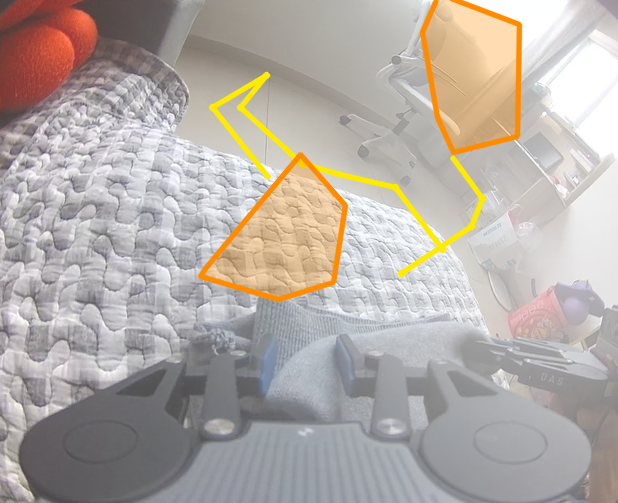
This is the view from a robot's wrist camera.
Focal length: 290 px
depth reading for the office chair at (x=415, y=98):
4 ft
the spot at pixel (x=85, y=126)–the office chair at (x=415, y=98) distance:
5 ft
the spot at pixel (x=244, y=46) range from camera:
5 ft
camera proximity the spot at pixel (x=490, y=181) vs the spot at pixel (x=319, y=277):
the spot at pixel (x=319, y=277)
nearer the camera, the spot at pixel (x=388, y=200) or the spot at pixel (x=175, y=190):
the spot at pixel (x=175, y=190)
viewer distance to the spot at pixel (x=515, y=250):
5 ft
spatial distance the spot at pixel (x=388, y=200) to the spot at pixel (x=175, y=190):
4 ft
